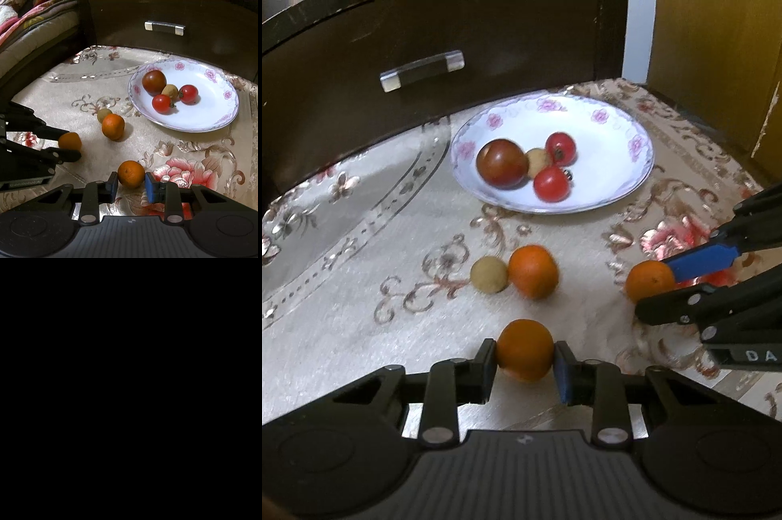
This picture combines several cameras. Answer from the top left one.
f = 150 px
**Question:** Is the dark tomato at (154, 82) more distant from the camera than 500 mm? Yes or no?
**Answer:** no

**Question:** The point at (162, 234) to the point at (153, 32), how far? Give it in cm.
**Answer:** approximately 36.9 cm

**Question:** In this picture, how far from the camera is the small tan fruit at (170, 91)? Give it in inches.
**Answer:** approximately 8.4 in

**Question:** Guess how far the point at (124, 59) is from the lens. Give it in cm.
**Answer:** approximately 33.7 cm

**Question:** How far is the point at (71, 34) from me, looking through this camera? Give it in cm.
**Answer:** approximately 38.0 cm

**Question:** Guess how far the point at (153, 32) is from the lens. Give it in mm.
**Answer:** approximately 292 mm

